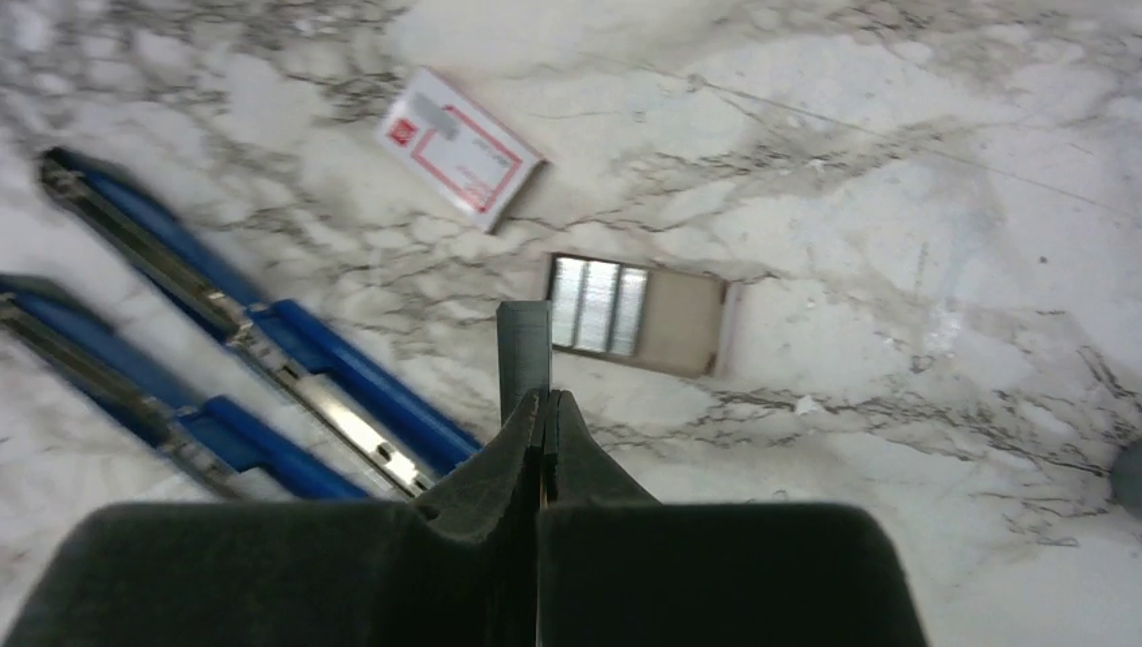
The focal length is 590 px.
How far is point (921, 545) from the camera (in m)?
0.216
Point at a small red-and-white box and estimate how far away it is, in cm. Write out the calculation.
Location: (438, 131)
Edge pixels: (429, 182), (484, 112)
Apparent span = √((484 - 429)² + (182 - 112)²) = 89 px
Real span ≈ 3.7 cm
Depth = focal length × real span / apparent span = 590 × 3.7 / 89 = 24.5 cm
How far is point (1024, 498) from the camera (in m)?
0.208
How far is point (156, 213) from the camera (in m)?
0.282
